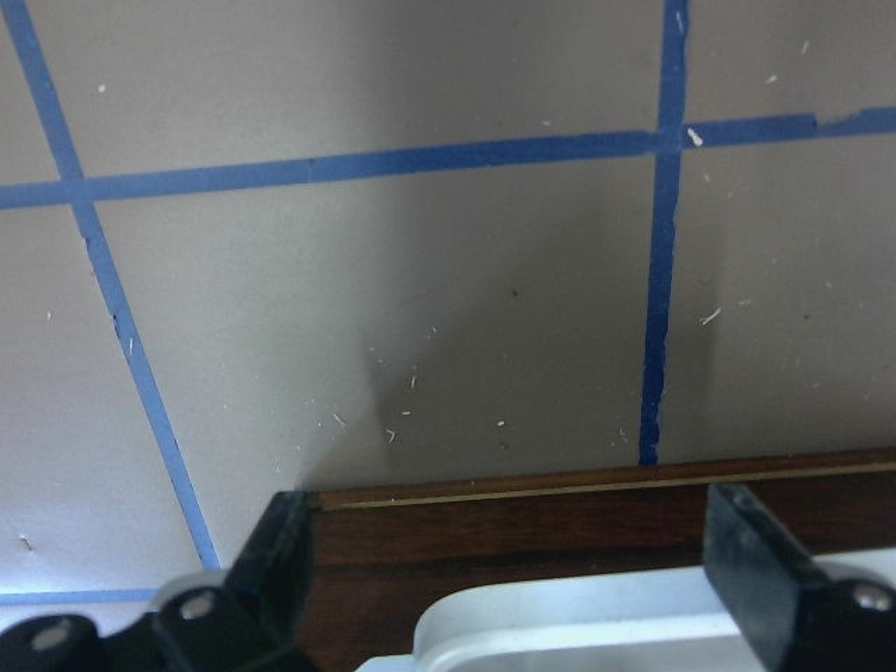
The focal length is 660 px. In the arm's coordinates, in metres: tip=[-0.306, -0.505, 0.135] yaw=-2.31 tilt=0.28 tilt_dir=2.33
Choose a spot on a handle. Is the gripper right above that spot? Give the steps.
Handle: at (630, 629)
Going straight down, the gripper lands at: (498, 275)
Offset right in the image ≈ 0.042 m
Offset up in the image ≈ -0.076 m
Image right, in the arm's axes = (cos(yaw), sin(yaw)) = (cos(-2.31), sin(-2.31)) = (-0.674, -0.739)
Image up, in the arm's axes = (-sin(yaw), cos(yaw)) = (0.739, -0.674)
Move = offset right × image right + offset up × image up = 0.042 × (-0.674, -0.739) + (-0.076) × (0.739, -0.674) = (-0.084, 0.020) m
Goal = tip + move = (-0.306, -0.505) + (-0.084, 0.020) = (-0.390, -0.485) m
Length of the move = √((-0.084)² + 0.020²) = 0.086 m
Lined up (within 0.02 m)? 0.086 ≥ 0.02, so no
